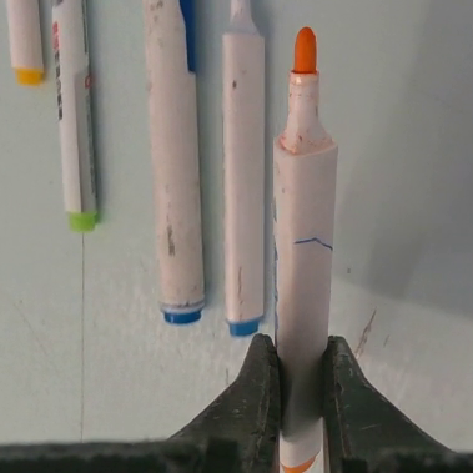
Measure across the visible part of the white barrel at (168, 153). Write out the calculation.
Physical size ≈ 1.4 cm
Edges: (151, 154), (197, 152)
Size in the image = √((197 − 151)² + (154 − 152)²) = 46 px
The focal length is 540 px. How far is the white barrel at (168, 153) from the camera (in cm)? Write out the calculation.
Distance = focal length × physical size ÷ size in the image = 540 × 1.4 ÷ 46 = 16.4 cm
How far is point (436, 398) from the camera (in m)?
0.169
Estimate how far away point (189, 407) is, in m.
0.210
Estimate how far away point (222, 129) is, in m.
0.160
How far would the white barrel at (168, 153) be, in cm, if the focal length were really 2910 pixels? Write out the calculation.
Distance = focal length × physical size ÷ size in the image = 2910 × 1.4 ÷ 46 = 88.6 cm
